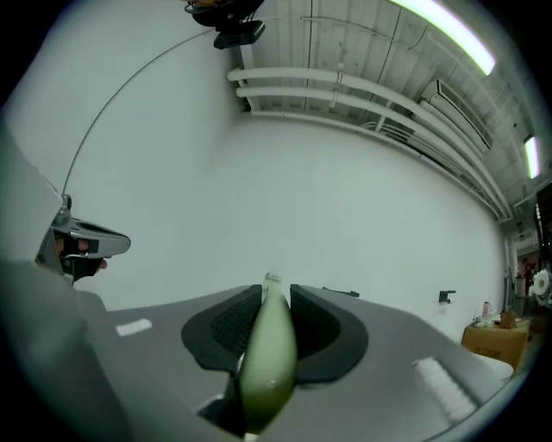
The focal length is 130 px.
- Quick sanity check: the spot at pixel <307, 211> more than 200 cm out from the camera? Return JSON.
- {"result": false}
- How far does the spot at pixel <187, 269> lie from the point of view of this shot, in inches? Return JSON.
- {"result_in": 27.6}
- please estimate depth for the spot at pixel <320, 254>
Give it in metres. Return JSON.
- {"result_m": 0.710}
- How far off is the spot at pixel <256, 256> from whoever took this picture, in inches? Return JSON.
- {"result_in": 28.4}
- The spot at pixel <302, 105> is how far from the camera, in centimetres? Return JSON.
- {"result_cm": 124.1}
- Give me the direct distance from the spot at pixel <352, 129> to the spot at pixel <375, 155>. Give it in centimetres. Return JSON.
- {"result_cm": 36.7}
